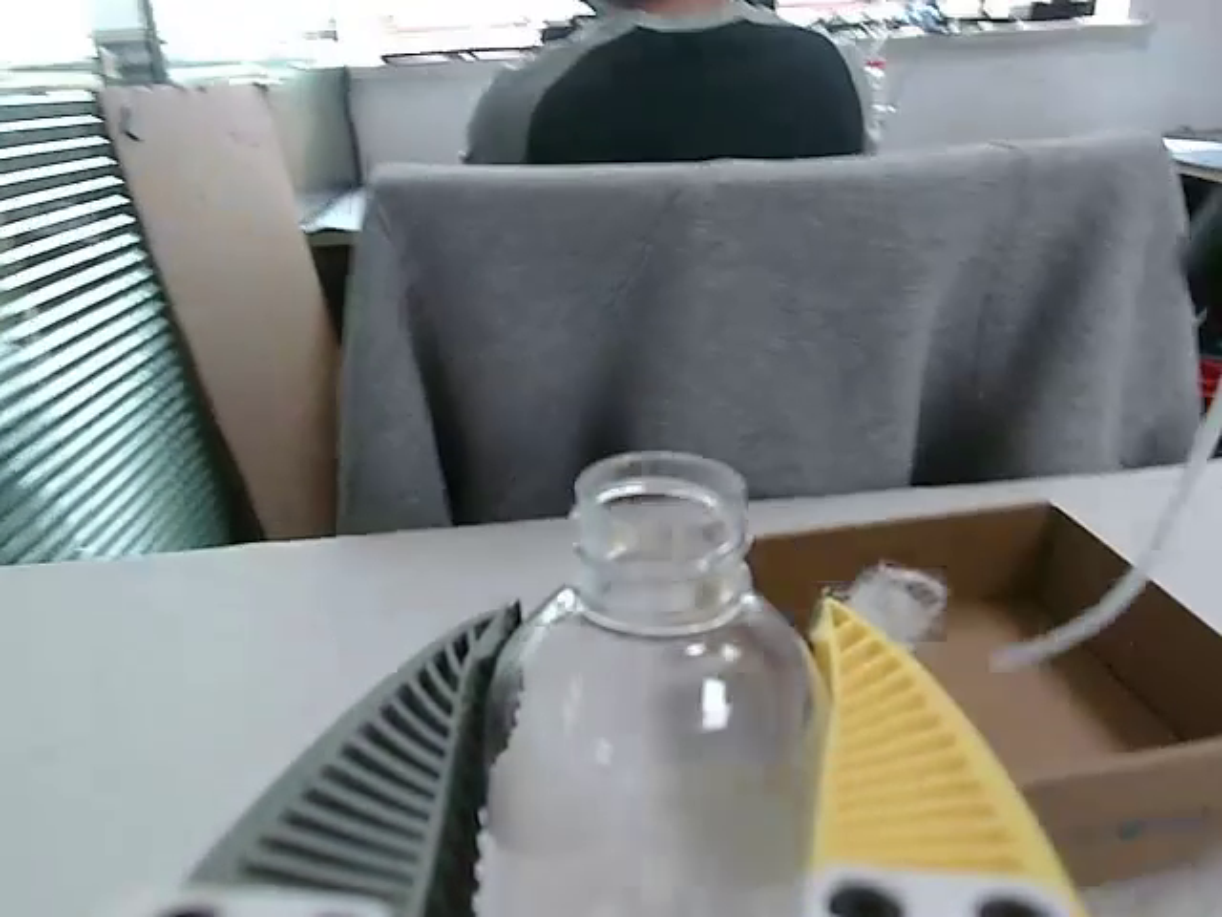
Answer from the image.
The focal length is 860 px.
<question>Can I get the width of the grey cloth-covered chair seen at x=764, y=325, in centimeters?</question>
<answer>Roughly 18.6 cm.</answer>
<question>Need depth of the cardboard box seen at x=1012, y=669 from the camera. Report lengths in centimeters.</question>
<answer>Roughly 36.0 cm.</answer>
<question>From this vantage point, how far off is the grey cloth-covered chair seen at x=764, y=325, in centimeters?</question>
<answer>Roughly 47.4 cm.</answer>
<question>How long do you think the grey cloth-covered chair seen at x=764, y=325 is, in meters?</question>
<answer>Roughly 0.495 m.</answer>
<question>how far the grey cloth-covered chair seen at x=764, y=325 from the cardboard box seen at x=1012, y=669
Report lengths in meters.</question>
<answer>Roughly 0.214 m.</answer>
